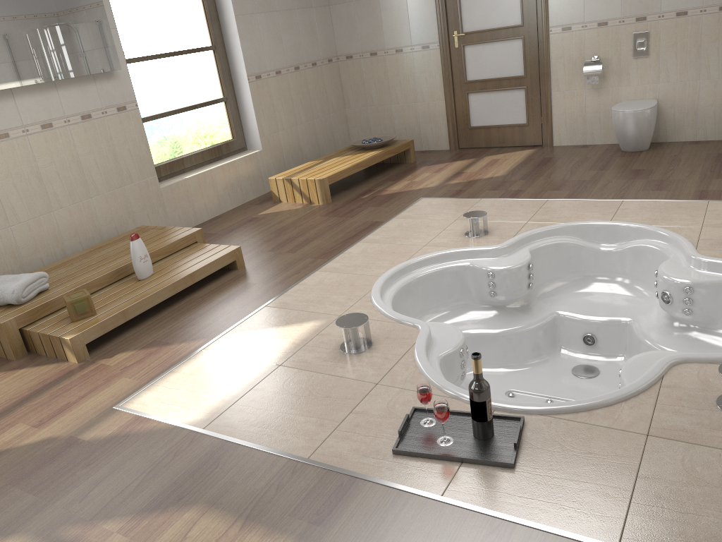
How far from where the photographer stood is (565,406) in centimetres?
216

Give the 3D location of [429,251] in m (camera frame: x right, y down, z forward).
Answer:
(0.42, -0.12, 3.83)

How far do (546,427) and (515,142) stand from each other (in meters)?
4.53

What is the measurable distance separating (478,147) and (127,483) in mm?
5102

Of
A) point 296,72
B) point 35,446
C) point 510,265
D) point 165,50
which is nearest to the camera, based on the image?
point 35,446

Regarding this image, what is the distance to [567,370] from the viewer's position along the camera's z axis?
11.6ft

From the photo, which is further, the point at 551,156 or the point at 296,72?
the point at 296,72

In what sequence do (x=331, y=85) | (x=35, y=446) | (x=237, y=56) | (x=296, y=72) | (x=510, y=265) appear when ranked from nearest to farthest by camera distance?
(x=35, y=446)
(x=510, y=265)
(x=237, y=56)
(x=296, y=72)
(x=331, y=85)

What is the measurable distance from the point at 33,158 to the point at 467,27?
159 inches

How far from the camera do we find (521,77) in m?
5.90

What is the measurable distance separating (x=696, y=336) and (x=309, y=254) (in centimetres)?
229

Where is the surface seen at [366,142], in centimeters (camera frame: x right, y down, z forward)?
(6, -125, 608)

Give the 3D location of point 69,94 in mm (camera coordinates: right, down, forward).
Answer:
(-1951, -1182, 4185)

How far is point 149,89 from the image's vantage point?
4.96 m

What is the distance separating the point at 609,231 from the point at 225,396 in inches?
98.5

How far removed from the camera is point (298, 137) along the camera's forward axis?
20.7 feet

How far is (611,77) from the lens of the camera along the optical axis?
216 inches

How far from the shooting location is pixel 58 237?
4186 mm

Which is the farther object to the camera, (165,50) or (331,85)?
(331,85)

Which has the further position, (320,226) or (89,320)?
(320,226)

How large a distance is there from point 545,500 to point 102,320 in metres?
2.37

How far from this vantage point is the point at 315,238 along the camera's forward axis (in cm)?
440

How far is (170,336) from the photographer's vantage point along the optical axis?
127 inches
